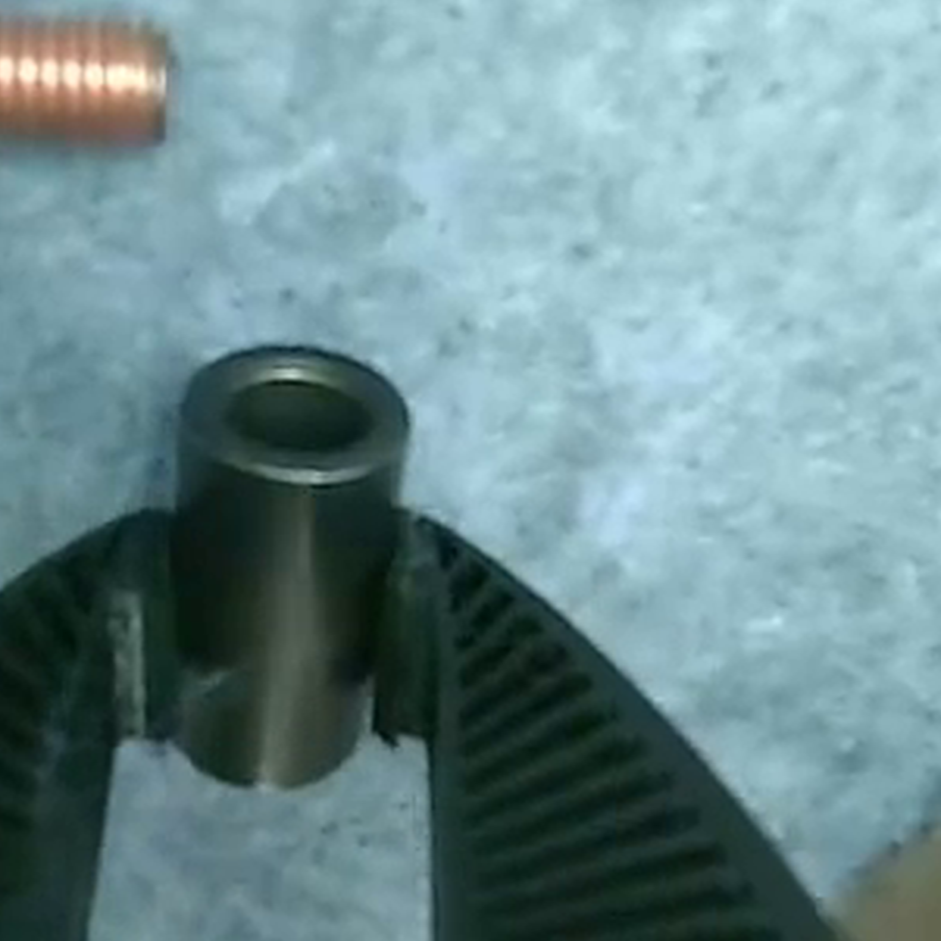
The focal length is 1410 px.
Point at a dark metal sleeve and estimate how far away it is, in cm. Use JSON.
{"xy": [282, 548], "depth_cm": 10.7}
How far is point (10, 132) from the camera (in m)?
0.101
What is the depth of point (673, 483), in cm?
12.2
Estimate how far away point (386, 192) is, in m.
0.109
